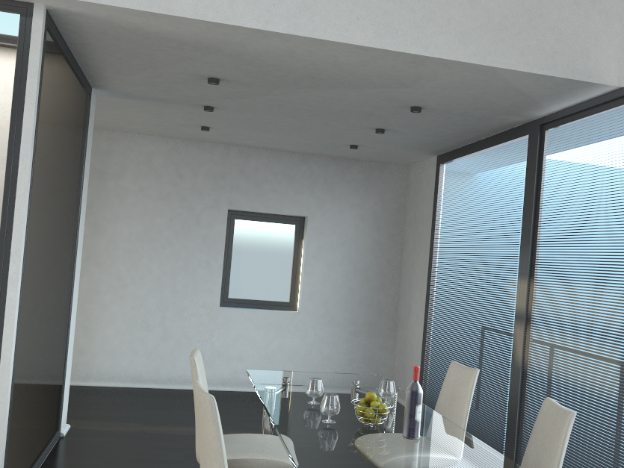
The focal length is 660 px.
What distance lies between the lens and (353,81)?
437 centimetres

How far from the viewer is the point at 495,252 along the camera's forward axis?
5.40 metres

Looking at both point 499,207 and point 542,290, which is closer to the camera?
point 542,290

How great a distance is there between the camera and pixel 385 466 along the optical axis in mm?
2529

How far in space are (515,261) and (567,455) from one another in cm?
150

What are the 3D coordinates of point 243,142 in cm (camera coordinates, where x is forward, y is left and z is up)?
(711, 72, 98)

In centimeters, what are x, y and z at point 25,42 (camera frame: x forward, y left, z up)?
(345, 146, 97)

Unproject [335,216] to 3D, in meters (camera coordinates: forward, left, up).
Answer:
(7.58, -0.27, 0.20)

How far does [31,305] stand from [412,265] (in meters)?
4.44

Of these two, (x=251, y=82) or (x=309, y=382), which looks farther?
(x=251, y=82)

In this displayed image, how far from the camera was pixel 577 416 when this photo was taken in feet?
13.3

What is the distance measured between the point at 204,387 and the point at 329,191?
4364mm

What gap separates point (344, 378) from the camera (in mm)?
4425

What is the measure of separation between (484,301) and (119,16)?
356cm

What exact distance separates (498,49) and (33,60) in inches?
99.0

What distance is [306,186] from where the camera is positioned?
753cm

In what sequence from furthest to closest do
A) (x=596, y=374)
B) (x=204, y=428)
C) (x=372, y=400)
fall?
1. (x=596, y=374)
2. (x=372, y=400)
3. (x=204, y=428)

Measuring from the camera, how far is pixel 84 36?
394 cm

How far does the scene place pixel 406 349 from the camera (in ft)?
23.8

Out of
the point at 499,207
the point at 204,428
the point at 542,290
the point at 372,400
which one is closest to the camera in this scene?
the point at 204,428

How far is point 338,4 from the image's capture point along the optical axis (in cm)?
361

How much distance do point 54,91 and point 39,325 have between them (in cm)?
139

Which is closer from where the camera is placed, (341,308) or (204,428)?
(204,428)
